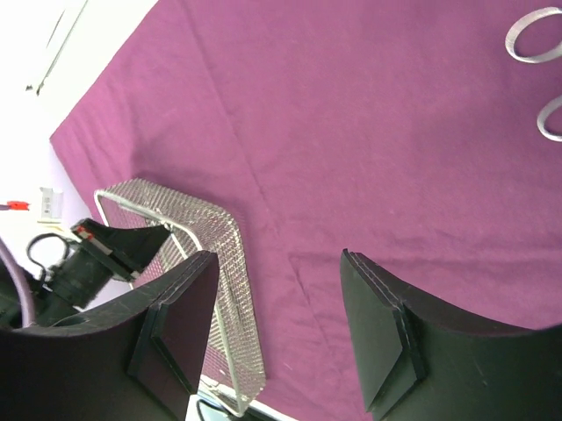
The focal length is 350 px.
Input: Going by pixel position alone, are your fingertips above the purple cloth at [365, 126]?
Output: no
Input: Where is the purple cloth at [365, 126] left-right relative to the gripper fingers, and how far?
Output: 6.8 centimetres to the right
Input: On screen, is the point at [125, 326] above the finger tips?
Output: no
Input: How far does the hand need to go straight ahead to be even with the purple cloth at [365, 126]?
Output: 13.4 centimetres
